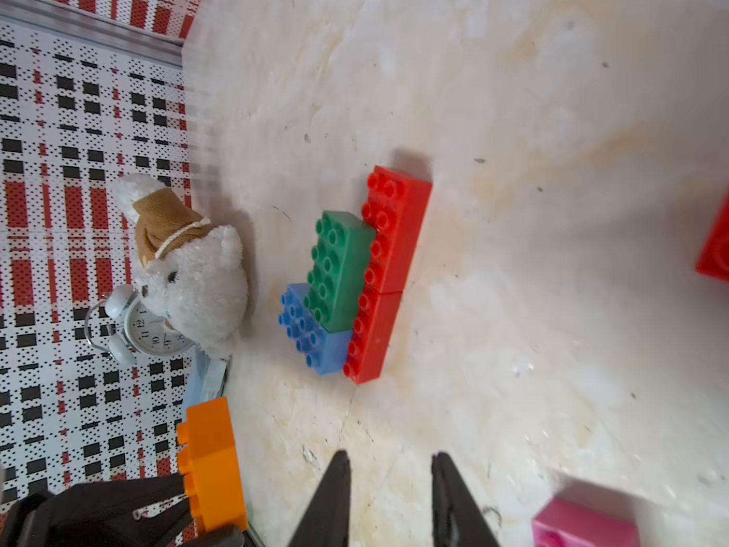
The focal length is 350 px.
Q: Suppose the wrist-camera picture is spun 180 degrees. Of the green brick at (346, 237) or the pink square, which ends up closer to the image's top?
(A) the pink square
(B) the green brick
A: A
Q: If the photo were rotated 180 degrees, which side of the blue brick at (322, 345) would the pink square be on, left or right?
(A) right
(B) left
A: B
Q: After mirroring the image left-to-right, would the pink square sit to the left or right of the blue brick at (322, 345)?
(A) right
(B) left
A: B
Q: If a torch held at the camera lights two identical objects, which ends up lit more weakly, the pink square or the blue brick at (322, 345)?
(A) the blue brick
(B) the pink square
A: A
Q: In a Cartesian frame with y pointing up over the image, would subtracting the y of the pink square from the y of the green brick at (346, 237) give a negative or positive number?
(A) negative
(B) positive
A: B
